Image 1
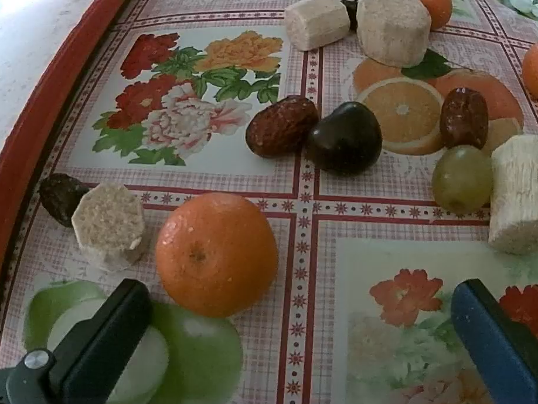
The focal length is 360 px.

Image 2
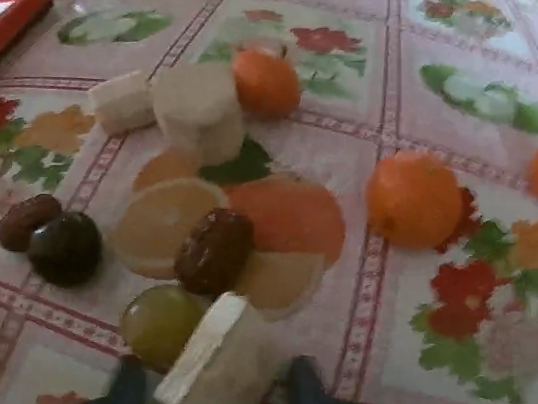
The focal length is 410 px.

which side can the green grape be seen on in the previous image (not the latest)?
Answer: right
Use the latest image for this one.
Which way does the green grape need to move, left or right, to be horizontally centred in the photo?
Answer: right
